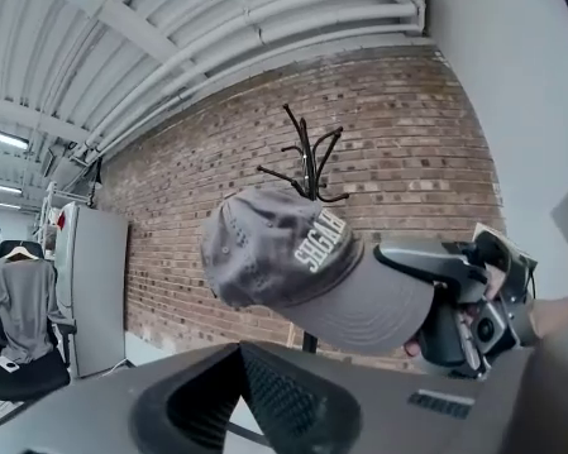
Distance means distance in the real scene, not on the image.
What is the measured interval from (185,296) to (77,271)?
3.210 ft

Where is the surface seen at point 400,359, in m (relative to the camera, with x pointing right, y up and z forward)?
(0.610, -0.625, 0.785)

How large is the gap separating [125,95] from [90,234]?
170.4cm

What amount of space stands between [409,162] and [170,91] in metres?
1.868

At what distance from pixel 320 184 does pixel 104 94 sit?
8.470 feet

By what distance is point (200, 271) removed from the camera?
3.949ft

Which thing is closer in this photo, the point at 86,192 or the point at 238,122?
the point at 238,122

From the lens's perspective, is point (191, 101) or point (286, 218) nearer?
point (286, 218)

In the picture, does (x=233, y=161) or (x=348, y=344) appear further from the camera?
(x=233, y=161)

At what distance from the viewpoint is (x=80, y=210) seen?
101.9 cm

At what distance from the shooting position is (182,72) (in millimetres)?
1242

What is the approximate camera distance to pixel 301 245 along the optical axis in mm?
173

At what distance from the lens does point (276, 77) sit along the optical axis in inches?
51.82

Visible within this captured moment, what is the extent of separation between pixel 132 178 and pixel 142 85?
1017 millimetres

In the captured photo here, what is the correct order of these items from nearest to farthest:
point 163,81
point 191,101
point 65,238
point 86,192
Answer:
1. point 65,238
2. point 163,81
3. point 191,101
4. point 86,192

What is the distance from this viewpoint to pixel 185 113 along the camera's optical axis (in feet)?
5.194

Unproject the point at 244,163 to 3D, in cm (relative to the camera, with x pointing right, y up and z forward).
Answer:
(-25.1, 43.1, 125.0)

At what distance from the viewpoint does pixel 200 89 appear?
55.07 inches

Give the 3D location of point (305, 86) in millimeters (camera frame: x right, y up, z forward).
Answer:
(188, 977, 1223)

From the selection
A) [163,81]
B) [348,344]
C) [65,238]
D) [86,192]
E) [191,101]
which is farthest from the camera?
[86,192]

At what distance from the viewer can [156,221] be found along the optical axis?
1428 mm

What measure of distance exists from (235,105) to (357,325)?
1676mm

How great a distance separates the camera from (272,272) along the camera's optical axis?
169mm
